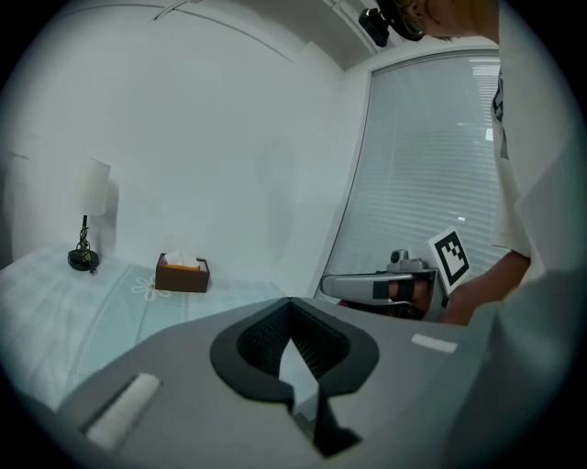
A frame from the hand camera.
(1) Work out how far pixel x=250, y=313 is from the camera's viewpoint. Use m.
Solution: 0.078 metres
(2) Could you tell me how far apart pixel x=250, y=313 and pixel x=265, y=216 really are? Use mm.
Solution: 658 millimetres
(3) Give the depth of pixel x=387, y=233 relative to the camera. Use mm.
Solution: 457 millimetres
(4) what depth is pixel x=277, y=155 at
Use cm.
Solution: 66.5 centimetres
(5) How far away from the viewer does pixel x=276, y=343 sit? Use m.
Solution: 0.081 metres
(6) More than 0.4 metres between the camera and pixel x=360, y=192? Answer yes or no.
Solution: Yes
